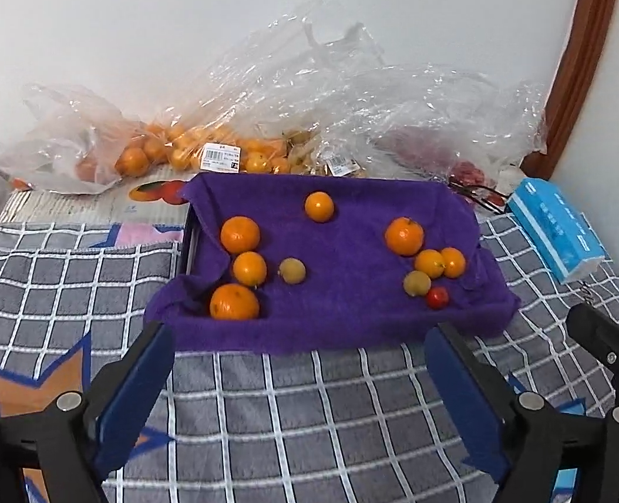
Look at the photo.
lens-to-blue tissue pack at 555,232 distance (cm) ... 40
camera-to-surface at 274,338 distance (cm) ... 29
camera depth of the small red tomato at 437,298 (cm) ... 35
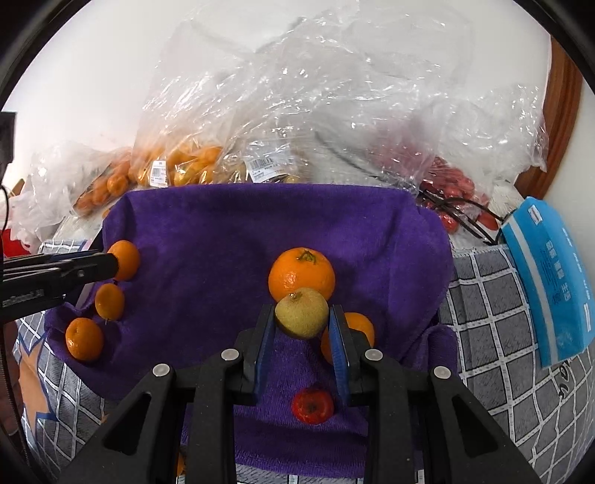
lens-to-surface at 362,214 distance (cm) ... 19
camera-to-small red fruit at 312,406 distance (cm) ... 10
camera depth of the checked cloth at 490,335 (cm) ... 13
